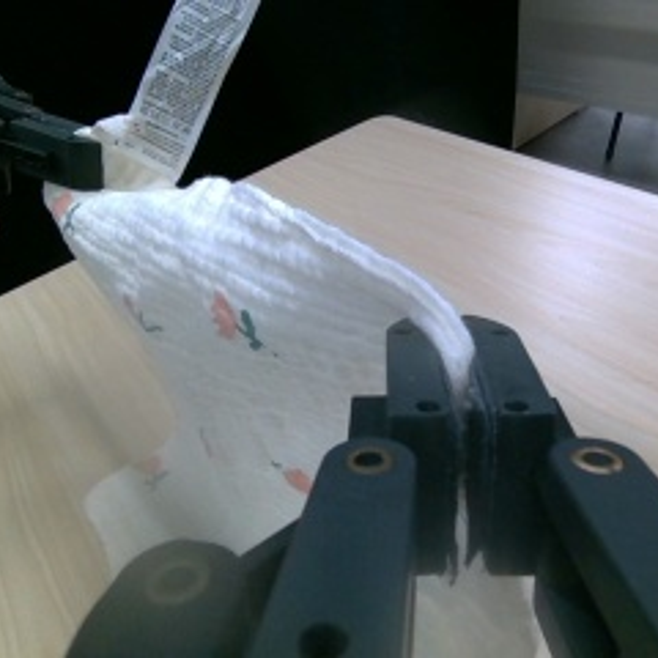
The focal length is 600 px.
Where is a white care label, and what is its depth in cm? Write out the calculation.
Position in the image: (182, 61)
Endpoints: (151, 61), (214, 90)
Apparent size = sqrt((214 - 151)^2 + (90 - 61)^2) = 69 px
Actual size: about 2.9 cm
Distance = focal length * actual size / apparent size = 600 * 2.9 / 69 = 25.2 cm
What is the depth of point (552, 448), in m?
0.07
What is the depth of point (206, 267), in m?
0.17
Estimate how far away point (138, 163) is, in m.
0.26
